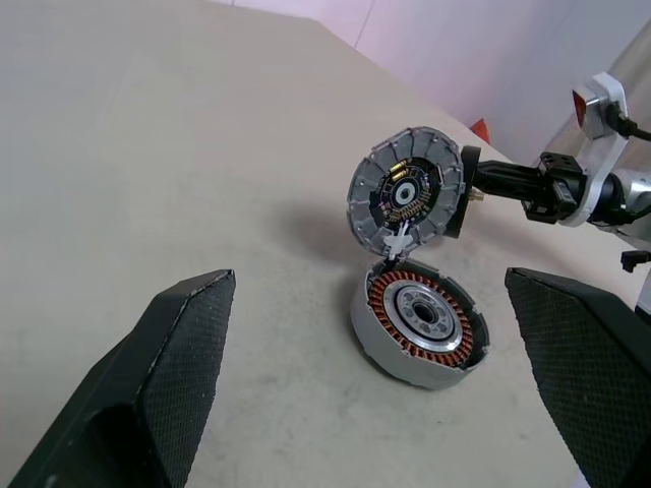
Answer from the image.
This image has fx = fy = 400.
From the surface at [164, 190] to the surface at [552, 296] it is 0.271 m.
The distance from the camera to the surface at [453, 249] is 0.384 m.
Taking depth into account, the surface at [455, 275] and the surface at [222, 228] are 0.205 m apart.
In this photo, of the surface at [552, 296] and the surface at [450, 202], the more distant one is the surface at [450, 202].
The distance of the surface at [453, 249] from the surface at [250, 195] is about 0.197 m.
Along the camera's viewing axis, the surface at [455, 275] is 0.355 m out.
